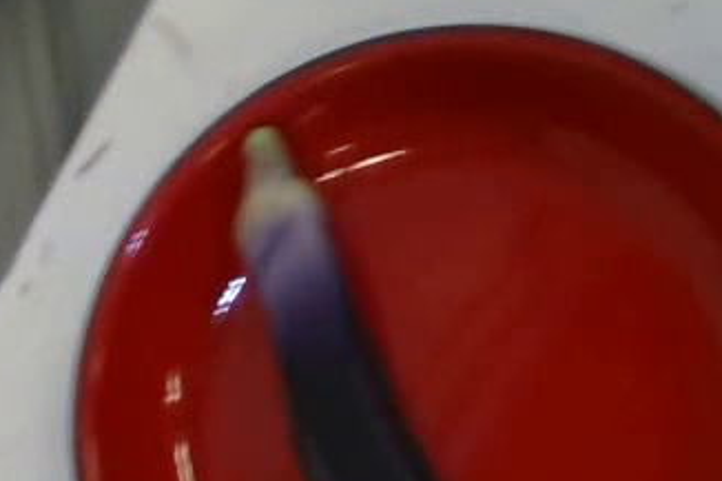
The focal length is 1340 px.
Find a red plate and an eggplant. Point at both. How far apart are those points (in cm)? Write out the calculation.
Red plate: at (667, 353), depth ≈ 42.0 cm
Eggplant: at (370, 466), depth ≈ 40.6 cm
Gap in the image plane ≈ 9.9 cm
Depth gap = 42.0 - 40.6 = 1.4 cm
Straight-line distance = sqrt(gap in the image plane^2 + depth gap^2) = sqrt(9.9^2 + 1.4^2) = 10.0 cm
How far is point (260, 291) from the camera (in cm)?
44.2
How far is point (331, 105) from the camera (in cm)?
44.9
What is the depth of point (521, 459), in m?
0.424
